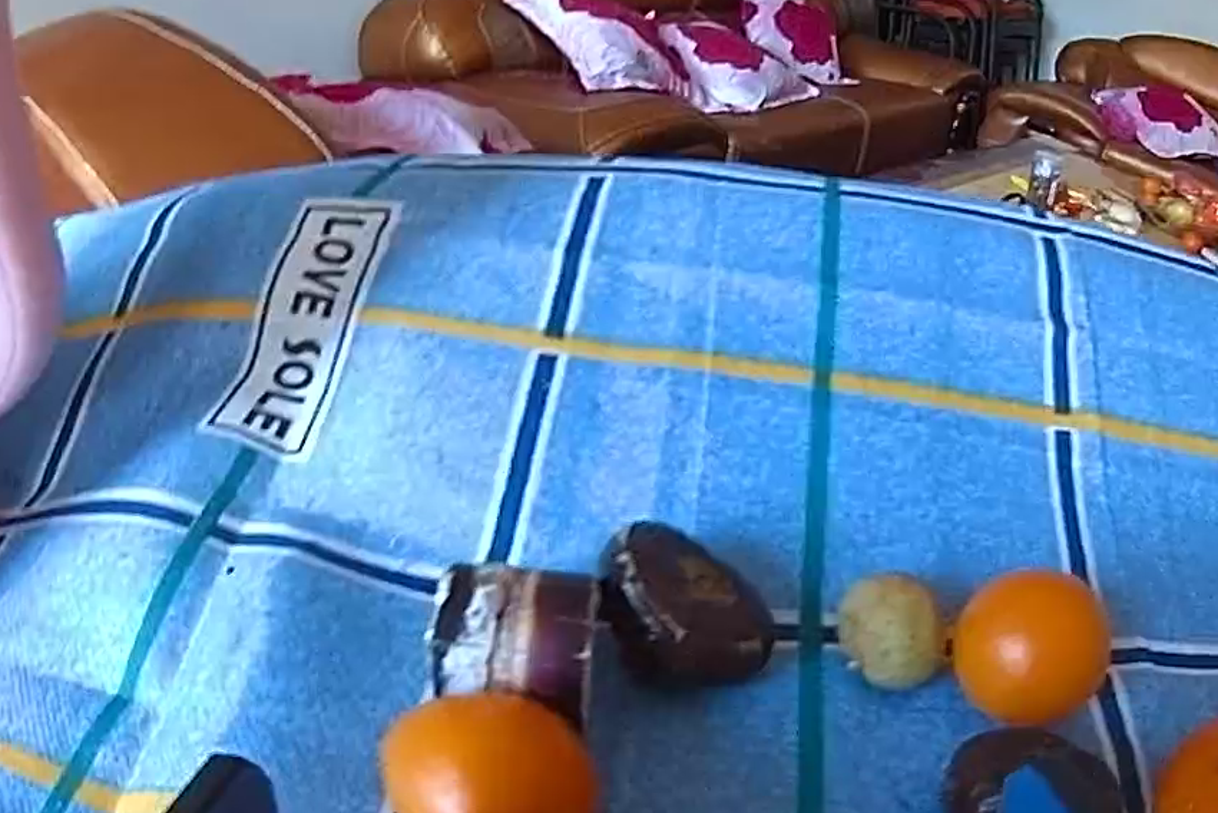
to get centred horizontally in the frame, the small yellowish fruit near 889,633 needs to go left.
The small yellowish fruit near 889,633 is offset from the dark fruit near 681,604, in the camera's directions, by 4.5 cm right, 0.7 cm down and 0.4 cm forward.
